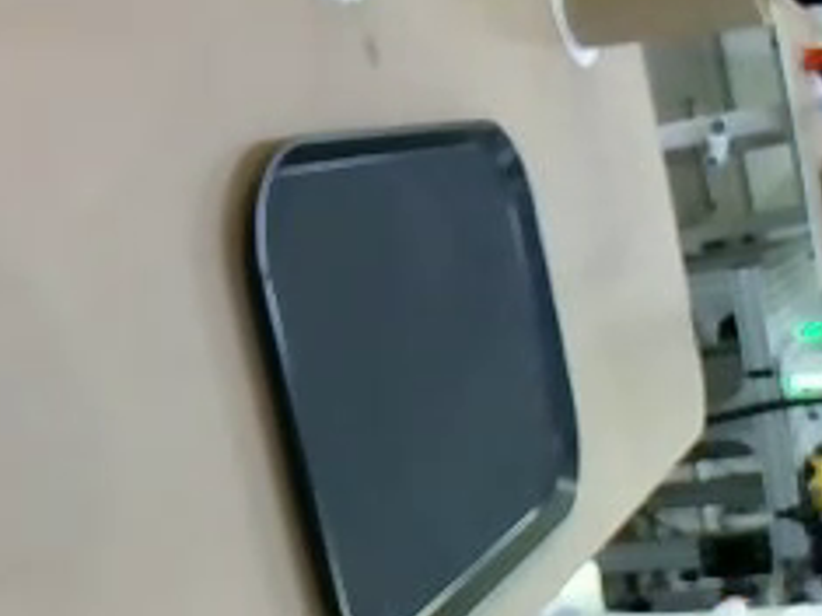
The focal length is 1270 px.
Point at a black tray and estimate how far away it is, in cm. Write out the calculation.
Location: (404, 292)
Opposite edges: (371, 133), (467, 614)
Span in pixels = sqrt((467 - 371)**2 + (614 - 133)**2) = 490 px
Actual span ~ 26.1 cm
Depth = focal length * actual span / span in pixels = 1270 * 26.1 / 490 = 67.6 cm
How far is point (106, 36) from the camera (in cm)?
46.8
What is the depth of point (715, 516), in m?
2.748
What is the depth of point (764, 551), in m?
2.608
